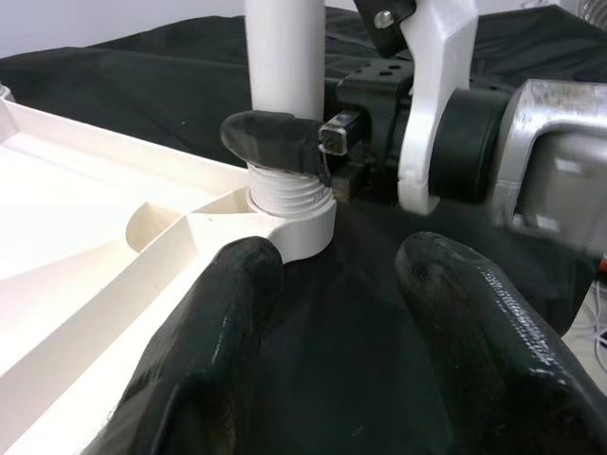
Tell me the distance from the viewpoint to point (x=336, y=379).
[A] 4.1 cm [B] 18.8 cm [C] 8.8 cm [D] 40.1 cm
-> [B] 18.8 cm
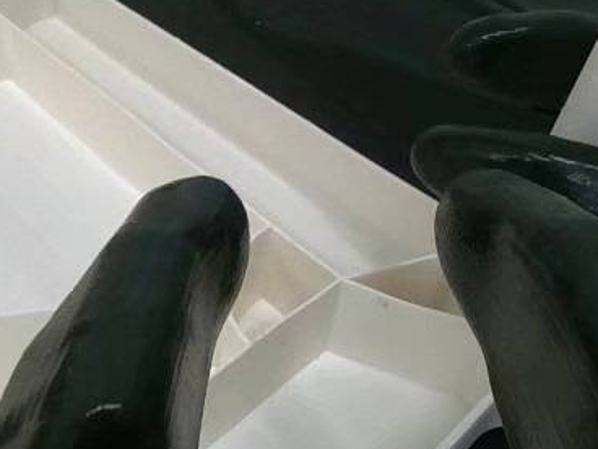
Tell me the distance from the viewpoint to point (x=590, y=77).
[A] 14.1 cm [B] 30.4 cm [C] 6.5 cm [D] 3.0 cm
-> [A] 14.1 cm
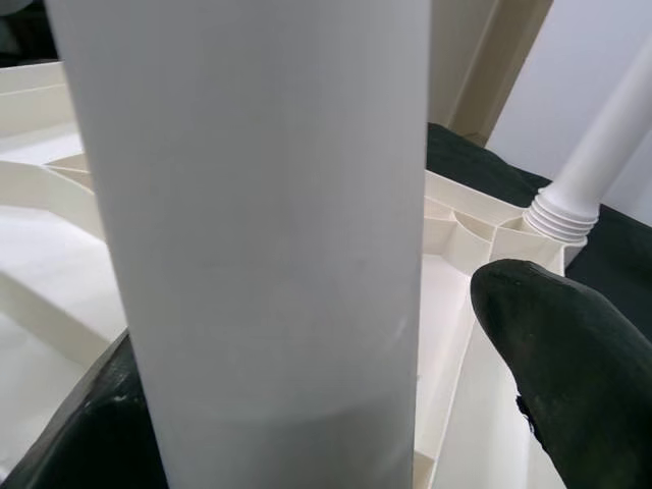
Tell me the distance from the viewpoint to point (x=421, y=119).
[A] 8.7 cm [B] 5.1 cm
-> [B] 5.1 cm
